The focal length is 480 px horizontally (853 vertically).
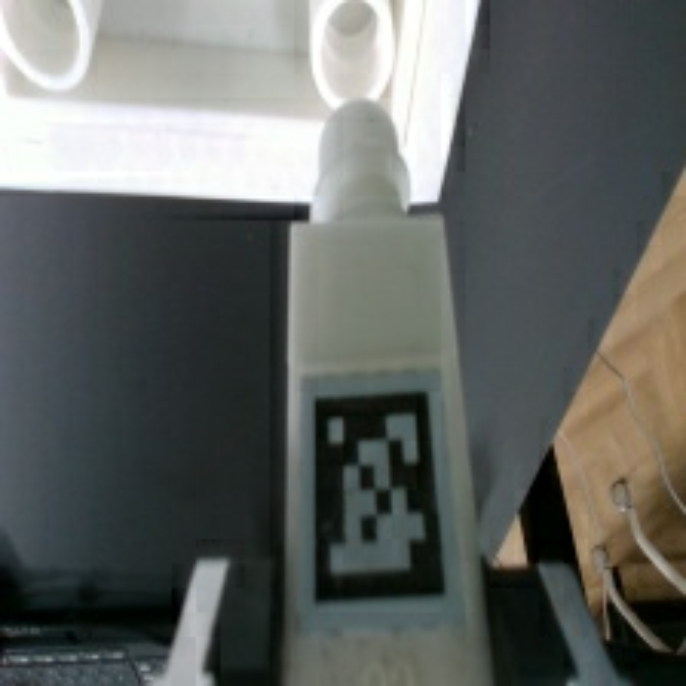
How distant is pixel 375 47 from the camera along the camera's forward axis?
199 millimetres

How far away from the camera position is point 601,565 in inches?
89.81

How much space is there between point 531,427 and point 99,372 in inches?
12.38

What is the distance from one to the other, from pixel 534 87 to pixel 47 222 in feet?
0.82

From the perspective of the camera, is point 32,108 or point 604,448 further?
point 604,448

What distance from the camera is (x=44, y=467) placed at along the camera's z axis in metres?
0.35

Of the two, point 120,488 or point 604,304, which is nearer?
point 604,304

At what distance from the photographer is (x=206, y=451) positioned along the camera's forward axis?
364mm

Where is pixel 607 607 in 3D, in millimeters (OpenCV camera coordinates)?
(1233, 723, 2306)

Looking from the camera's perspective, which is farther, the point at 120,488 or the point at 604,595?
the point at 604,595

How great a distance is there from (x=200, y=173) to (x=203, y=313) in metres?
0.09

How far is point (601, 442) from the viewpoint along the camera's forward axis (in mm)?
1838

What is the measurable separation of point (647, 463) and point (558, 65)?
2059 mm

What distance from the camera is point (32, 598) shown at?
449mm

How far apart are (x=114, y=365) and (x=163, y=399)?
34 mm

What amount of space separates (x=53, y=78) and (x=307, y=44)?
100 millimetres

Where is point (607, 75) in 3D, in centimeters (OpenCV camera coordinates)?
(12.8, -7.3, 24.0)

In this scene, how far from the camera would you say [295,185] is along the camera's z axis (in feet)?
0.71

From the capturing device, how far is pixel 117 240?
26.3cm

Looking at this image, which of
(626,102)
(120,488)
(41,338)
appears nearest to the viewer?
(626,102)

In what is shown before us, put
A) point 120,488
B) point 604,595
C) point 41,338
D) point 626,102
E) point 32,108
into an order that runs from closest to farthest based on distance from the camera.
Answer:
point 32,108
point 626,102
point 41,338
point 120,488
point 604,595

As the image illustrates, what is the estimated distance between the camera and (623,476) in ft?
6.46

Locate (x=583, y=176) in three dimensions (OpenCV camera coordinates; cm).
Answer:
(13.0, -5.0, 26.8)
